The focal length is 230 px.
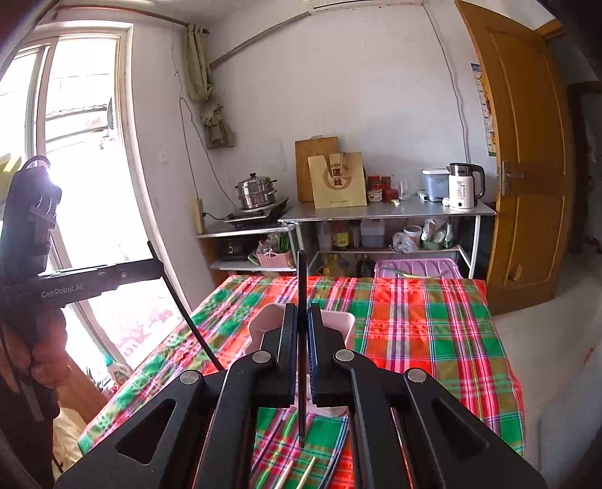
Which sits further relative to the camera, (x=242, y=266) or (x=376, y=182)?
(x=242, y=266)

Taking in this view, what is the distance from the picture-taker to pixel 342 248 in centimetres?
158.9

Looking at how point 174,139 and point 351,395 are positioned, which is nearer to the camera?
point 351,395

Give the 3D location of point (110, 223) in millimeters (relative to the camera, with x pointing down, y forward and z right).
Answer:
(-245, 1485, -1610)

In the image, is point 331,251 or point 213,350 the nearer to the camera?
point 213,350

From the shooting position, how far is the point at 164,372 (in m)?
0.405

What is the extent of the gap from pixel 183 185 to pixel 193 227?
30.1 centimetres

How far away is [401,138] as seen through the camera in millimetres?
1279

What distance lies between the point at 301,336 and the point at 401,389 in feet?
0.188

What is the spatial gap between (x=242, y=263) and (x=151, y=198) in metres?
0.755

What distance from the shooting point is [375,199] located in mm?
1349

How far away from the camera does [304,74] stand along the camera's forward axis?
128.0cm

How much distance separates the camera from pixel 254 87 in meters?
1.411

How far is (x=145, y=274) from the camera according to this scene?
161mm

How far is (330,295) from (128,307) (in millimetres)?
2375

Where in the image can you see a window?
[75,150]

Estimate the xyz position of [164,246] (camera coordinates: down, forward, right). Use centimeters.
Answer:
(-3.8, 128.8, -84.6)

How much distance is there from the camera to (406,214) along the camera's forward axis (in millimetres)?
1069
